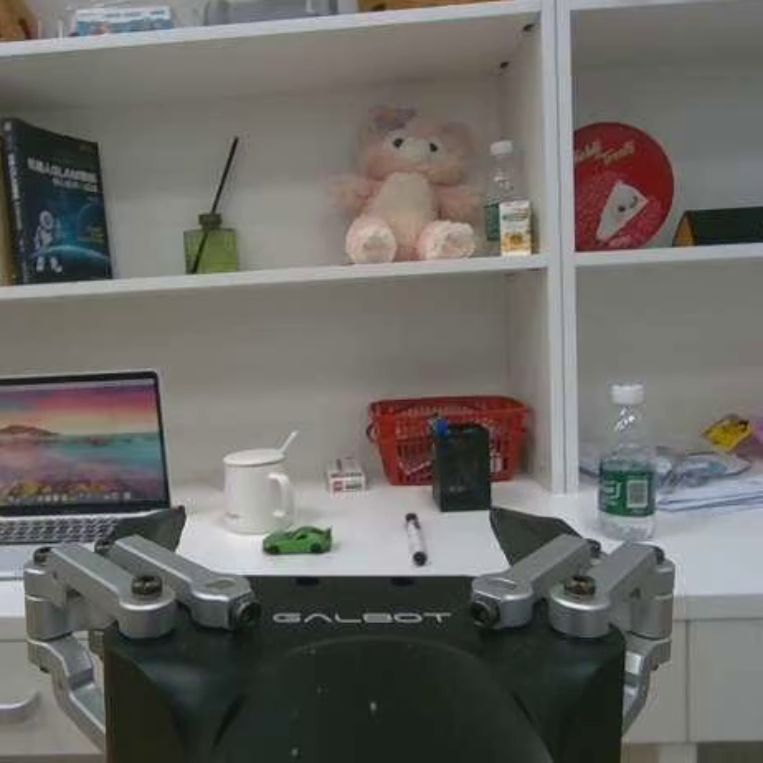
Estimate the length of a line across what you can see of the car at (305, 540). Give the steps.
True size ≈ 8.4 cm
Opposite edges: (263, 540), (332, 540)
Size in pixels = 332 - 263 = 69 px
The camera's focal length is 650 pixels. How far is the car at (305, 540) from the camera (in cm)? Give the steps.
Distance = focal length · true size / size in pixels = 650 · 8.4 / 69 = 79.1 cm
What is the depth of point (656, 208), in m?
1.043
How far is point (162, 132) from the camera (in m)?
1.143
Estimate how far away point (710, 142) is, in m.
1.101
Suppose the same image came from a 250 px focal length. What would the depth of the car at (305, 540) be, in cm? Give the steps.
Distance = focal length · true size / size in pixels = 250 · 8.4 / 69 = 30.4 cm
